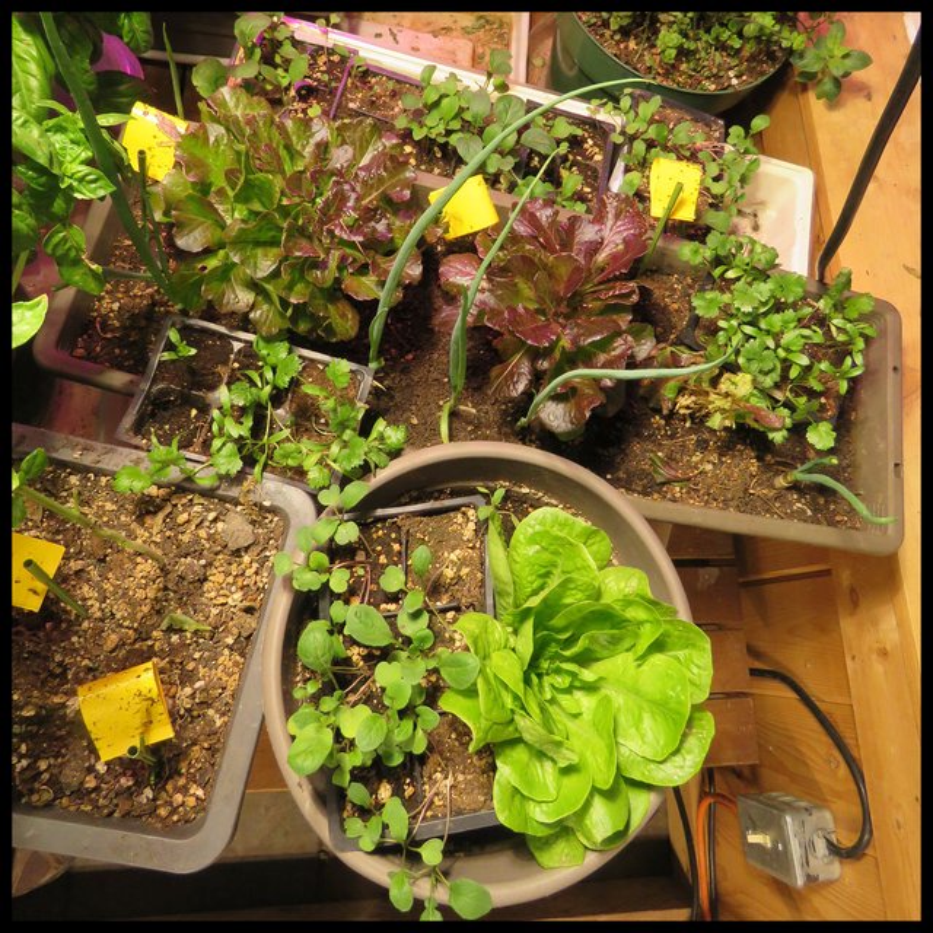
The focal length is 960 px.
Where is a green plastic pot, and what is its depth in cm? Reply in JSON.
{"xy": [604, 66], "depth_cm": 106.4}
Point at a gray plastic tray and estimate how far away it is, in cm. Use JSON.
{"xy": [241, 726], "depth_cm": 77.0}
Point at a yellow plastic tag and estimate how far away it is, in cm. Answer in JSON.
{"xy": [126, 710], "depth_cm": 76.9}
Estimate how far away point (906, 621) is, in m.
0.896
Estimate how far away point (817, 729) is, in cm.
100.9
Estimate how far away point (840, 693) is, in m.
0.989
